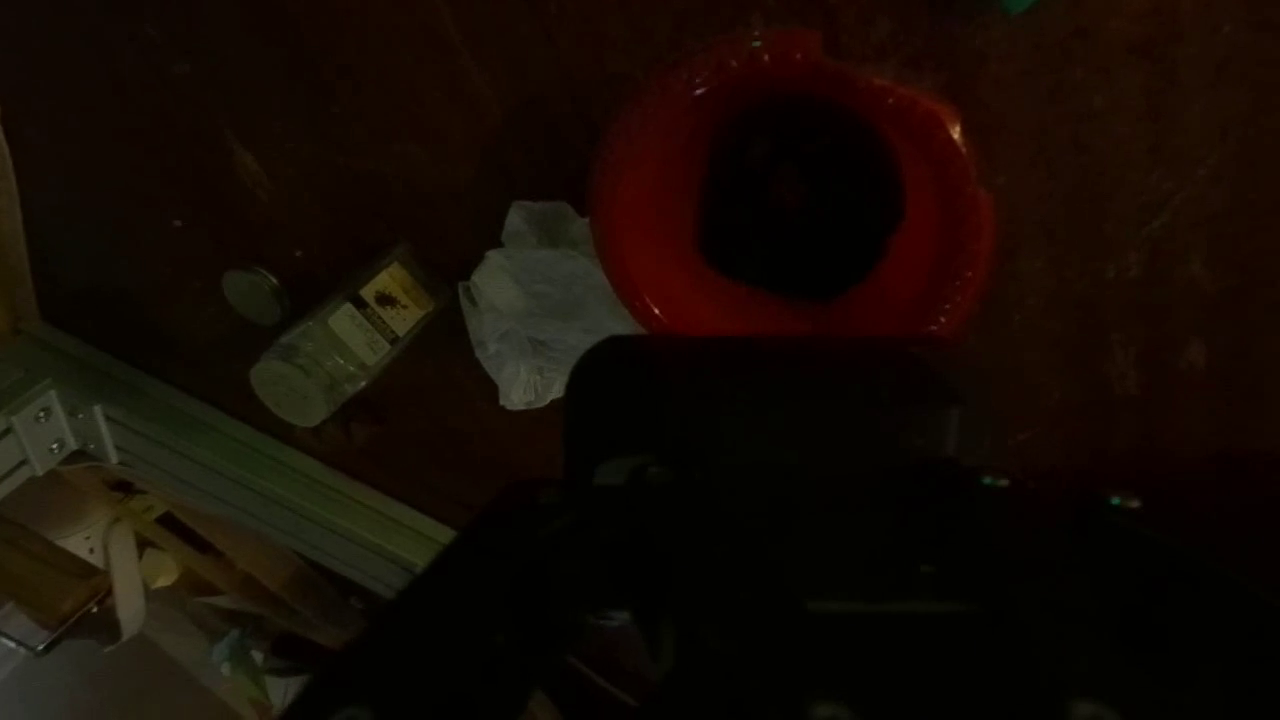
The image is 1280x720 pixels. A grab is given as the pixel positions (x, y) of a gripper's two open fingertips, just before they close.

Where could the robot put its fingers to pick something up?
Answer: [[276, 309], [382, 398]]

